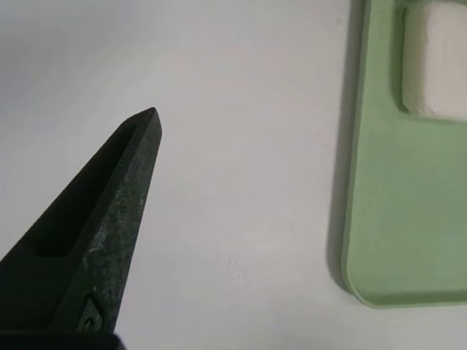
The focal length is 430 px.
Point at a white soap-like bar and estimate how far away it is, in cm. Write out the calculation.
Location: (443, 59)
Opposite edges: (439, 119), (446, 0)
Size in the image = √((446 − 439)² + (119 − 0)²) = 119 px
Real size ≈ 8.6 cm
Depth = focal length × real size / size in the image = 430 × 8.6 / 119 = 31.1 cm
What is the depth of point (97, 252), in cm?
7.8
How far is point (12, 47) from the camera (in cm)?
23.2
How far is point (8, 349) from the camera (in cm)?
5.7
